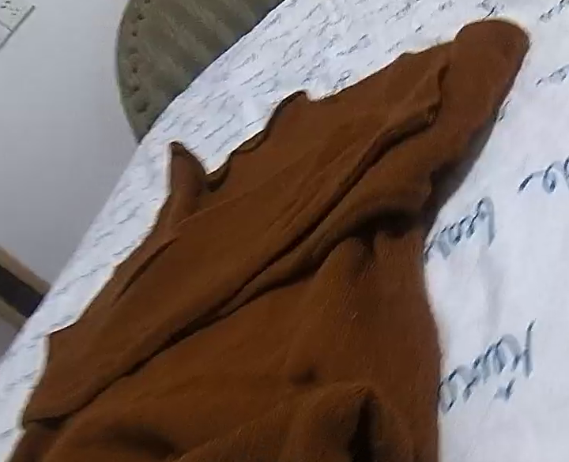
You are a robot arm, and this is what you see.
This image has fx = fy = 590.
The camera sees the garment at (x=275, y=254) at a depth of 27.6 centimetres.
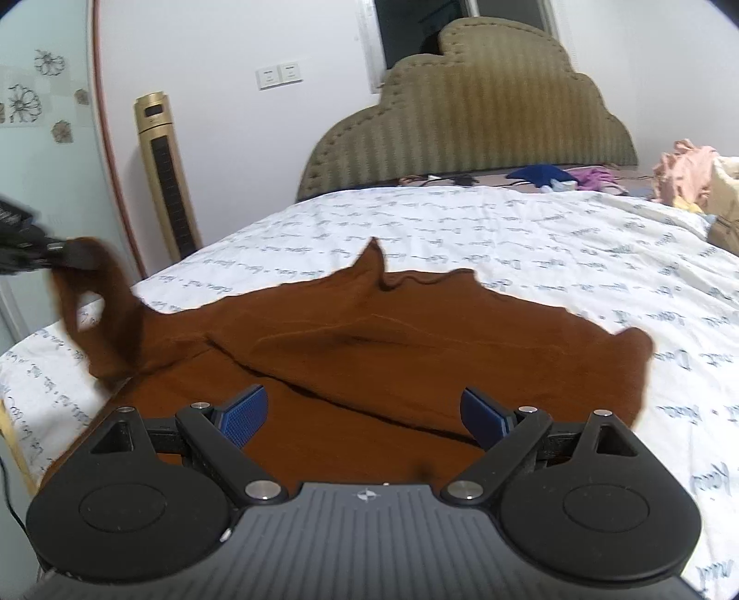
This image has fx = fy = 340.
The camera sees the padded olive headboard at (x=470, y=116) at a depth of 127.2 centimetres.
